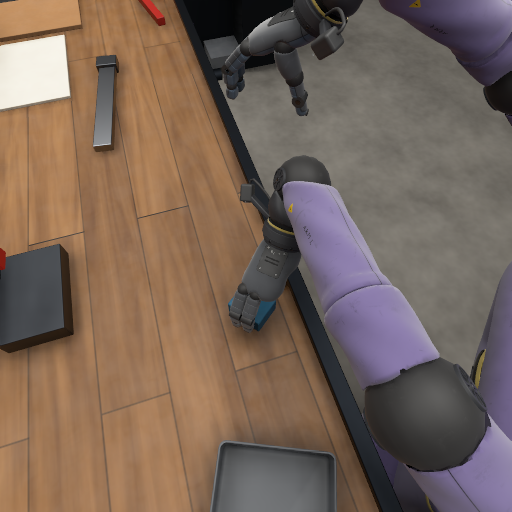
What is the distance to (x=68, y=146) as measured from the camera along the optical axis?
0.804 meters

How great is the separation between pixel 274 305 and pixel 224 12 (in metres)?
2.272

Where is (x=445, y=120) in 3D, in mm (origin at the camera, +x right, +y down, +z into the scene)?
(1088, -778, 2104)

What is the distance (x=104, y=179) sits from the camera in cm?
75.4

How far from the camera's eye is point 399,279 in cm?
159.0

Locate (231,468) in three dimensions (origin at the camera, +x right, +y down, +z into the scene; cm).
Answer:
(-3.3, 28.3, 48.8)

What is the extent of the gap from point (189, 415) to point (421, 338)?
1.174 ft

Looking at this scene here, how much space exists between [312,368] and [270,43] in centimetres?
44.3

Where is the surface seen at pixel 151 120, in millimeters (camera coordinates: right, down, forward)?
(-241, -312, 845)

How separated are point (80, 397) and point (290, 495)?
0.325 m

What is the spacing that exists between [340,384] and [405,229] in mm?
1365

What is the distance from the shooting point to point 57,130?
83.0 cm

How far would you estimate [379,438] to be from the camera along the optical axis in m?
0.298

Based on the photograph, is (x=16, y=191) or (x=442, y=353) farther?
(x=442, y=353)

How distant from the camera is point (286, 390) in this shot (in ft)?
1.774

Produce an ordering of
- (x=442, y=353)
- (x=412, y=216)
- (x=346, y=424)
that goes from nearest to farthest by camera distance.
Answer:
(x=346, y=424) < (x=442, y=353) < (x=412, y=216)

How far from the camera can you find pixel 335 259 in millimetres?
355

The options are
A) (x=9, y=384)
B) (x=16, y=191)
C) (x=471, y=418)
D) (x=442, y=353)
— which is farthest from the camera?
(x=442, y=353)

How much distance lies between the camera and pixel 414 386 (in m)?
0.282

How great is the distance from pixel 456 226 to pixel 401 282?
0.432 metres

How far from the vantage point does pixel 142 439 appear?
0.509 metres

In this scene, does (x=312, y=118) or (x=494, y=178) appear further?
(x=312, y=118)

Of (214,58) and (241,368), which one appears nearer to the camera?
(241,368)
